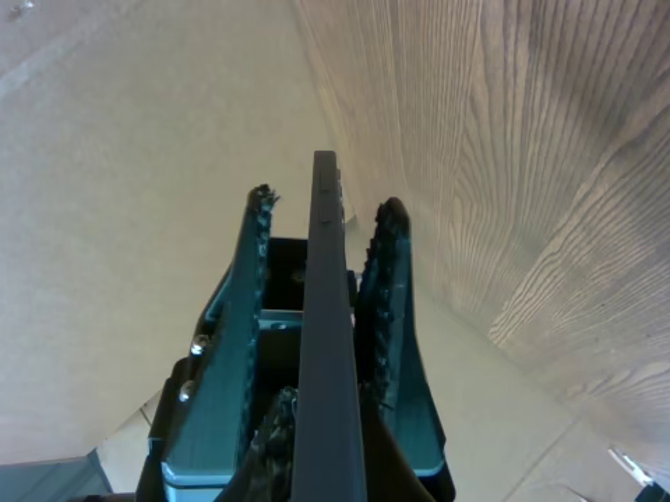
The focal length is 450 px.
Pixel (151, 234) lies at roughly 616 mm from the camera.
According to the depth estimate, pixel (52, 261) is 530 mm from the camera.
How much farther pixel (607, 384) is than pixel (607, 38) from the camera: 365 mm.
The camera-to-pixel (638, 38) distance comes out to 242 mm.
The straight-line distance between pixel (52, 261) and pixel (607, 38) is 575 mm.
